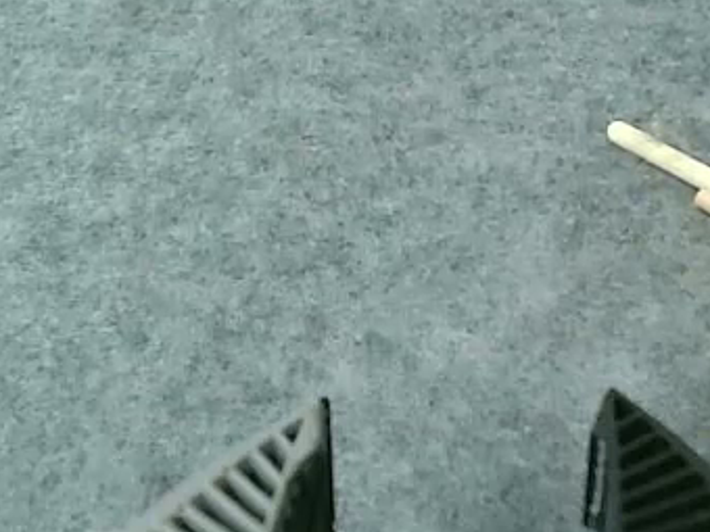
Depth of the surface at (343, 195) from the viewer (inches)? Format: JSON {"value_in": 8.2}
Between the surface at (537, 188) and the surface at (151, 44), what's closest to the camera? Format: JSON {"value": "surface at (537, 188)"}
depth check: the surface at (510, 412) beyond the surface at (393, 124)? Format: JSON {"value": false}
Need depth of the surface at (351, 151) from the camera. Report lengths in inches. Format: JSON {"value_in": 8.5}
